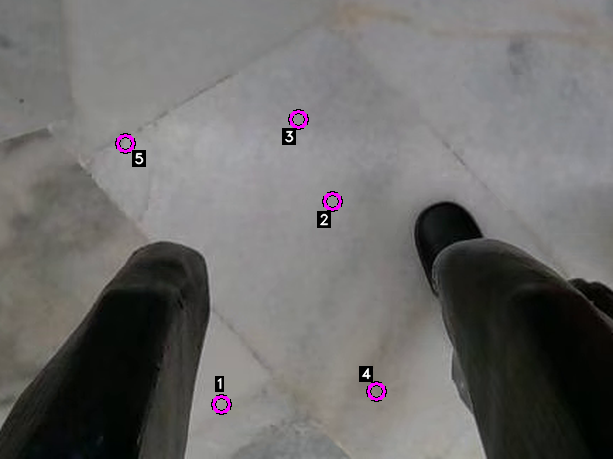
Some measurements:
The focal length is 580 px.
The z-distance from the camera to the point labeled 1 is 69.7 cm.
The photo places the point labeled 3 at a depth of 65.8 cm.
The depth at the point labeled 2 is 66.3 cm.
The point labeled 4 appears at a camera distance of 67.5 cm.
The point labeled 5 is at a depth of 67.8 cm.
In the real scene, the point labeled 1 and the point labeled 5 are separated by 33.6 cm, point to point.
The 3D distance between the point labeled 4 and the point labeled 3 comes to 33.0 cm.
